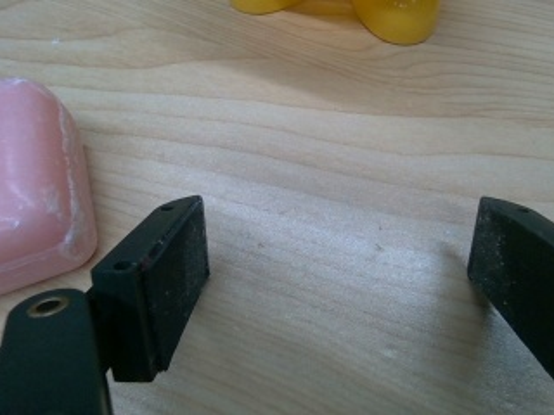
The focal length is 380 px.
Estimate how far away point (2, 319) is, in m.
0.098
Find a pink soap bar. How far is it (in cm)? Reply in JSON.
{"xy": [18, 230], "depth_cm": 8.4}
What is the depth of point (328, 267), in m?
0.105
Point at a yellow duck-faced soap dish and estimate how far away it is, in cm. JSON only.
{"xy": [399, 19], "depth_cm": 14.1}
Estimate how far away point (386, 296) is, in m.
0.101
